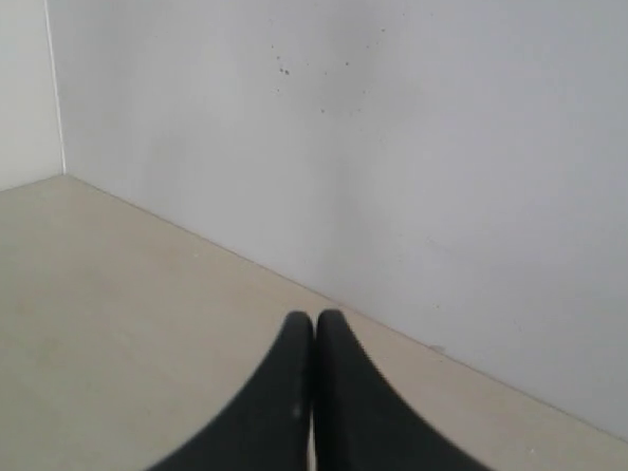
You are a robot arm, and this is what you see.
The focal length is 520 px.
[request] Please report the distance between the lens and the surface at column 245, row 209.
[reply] About 32.4 inches.
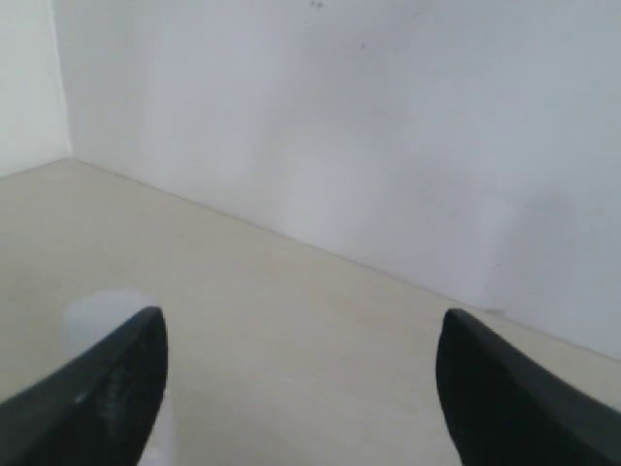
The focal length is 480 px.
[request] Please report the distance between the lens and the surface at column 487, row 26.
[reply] About 18.5 inches.
